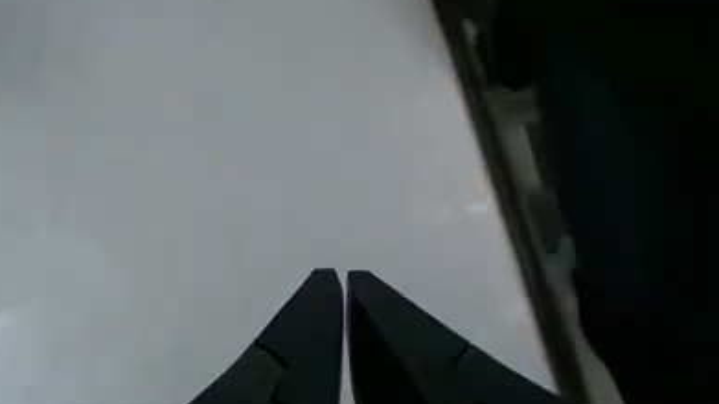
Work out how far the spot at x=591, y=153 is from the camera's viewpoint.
The spot at x=591, y=153 sits about 17.1 in away.
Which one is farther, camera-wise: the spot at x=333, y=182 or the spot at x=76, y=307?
It's the spot at x=333, y=182.
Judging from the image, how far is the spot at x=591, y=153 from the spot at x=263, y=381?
Approximately 16.2 in.
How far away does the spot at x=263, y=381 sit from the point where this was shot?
Maybe 2.6 in.
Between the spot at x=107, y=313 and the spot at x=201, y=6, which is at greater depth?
The spot at x=201, y=6, by depth.
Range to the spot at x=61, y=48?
Approximately 13.5 in.
